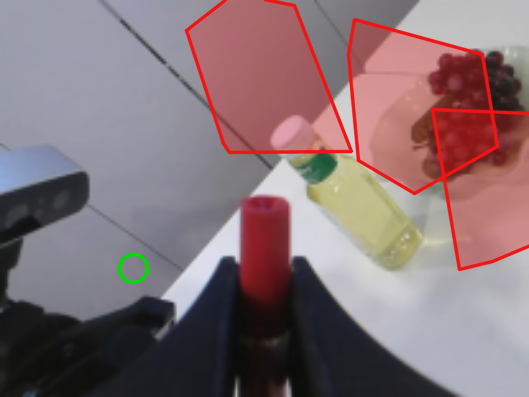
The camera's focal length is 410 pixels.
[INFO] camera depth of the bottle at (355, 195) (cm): 41
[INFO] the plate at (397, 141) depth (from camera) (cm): 54
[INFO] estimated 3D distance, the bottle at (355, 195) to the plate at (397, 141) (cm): 17
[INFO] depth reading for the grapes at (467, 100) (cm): 46
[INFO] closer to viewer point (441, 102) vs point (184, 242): point (441, 102)
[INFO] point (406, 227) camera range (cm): 45
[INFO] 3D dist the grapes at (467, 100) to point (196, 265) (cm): 53
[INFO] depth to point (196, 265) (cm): 78
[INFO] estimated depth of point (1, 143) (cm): 94
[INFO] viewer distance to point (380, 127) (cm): 55
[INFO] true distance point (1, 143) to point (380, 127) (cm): 86
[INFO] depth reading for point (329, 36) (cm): 116
